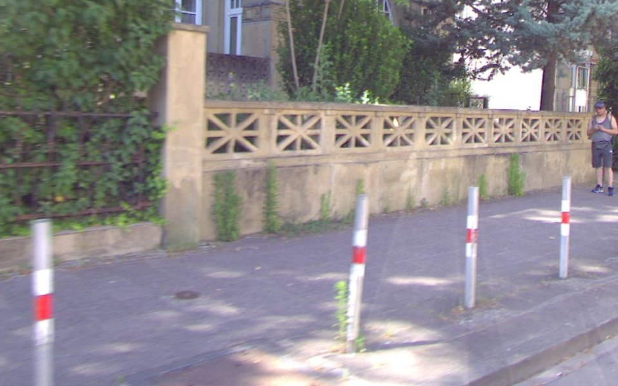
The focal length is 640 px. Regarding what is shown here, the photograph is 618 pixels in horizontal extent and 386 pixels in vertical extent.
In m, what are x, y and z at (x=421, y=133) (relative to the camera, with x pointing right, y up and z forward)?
(1.81, 0.92, 10.26)

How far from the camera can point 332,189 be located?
7633 mm

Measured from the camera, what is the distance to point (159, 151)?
6.10 metres

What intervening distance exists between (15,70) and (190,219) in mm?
2017

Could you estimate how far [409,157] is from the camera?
28.3 feet

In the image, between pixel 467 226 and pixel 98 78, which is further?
pixel 467 226

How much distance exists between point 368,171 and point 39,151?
4006 mm

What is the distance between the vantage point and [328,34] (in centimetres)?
970

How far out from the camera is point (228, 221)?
6.61 metres

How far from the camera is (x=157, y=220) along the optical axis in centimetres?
606

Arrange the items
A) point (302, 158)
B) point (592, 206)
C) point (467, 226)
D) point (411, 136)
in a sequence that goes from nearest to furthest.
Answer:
point (302, 158), point (467, 226), point (411, 136), point (592, 206)

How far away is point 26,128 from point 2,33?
79cm

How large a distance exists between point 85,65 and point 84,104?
1.07ft

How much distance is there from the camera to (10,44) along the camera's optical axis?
5.17 meters

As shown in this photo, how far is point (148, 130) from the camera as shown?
5.98m

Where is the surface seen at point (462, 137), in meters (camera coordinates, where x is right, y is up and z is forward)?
(2.31, 0.80, 9.55)

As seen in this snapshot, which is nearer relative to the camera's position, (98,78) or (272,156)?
(98,78)

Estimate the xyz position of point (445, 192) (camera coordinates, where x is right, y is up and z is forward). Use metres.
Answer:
(1.97, 0.01, 9.29)

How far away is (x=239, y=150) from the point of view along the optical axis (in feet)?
24.7

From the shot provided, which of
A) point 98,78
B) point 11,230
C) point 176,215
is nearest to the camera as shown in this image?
point 11,230

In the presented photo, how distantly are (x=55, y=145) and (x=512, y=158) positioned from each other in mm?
7456

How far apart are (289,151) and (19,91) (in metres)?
2.84

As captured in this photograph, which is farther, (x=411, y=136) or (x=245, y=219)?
(x=411, y=136)
